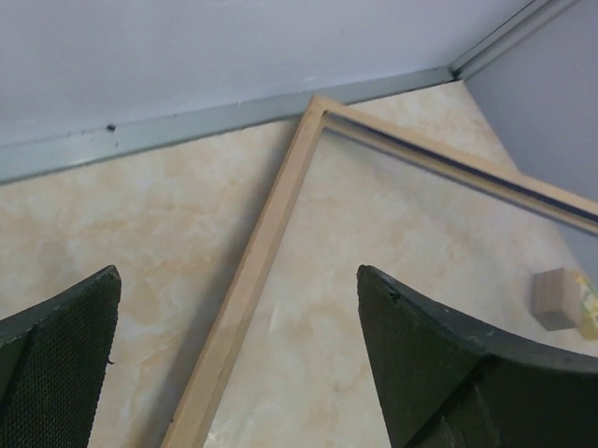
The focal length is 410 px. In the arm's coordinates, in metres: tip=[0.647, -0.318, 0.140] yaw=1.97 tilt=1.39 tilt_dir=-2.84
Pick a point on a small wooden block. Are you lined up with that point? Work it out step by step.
Small wooden block: pixel (557, 298)
Spot straight below the gripper: (157, 336)
Gap right in the image ≈ 0.411 m
Gap up in the image ≈ 0.075 m
Image right, in the arm's axes = (cos(yaw), sin(yaw)) = (cos(1.97), sin(1.97)) = (-0.389, 0.921)
Image up, in the arm's axes = (-sin(yaw), cos(yaw)) = (-0.921, -0.389)
Move = gap right × image right + gap up × image up = 0.411 × (-0.389, 0.921) + 0.075 × (-0.921, -0.389) = (-0.229, 0.349) m
Goal = tip + move = (0.647, -0.318) + (-0.229, 0.349) = (0.418, 0.031) m
Distance to move = √((-0.229)² + 0.349²) = 0.417 m
Lined up (within 0.02 m)? 0.417 ≥ 0.02, so no
